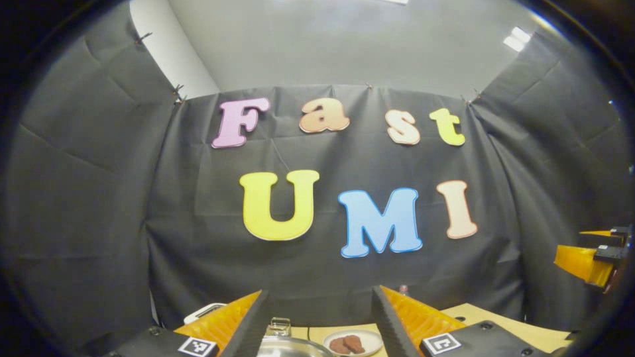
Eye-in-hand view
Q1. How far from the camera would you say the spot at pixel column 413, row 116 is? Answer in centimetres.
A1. 115.3 centimetres

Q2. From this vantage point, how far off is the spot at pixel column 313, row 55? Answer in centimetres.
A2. 232.8 centimetres

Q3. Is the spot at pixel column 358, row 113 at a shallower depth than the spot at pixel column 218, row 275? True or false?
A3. false

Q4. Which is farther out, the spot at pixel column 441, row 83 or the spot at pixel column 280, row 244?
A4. the spot at pixel column 441, row 83

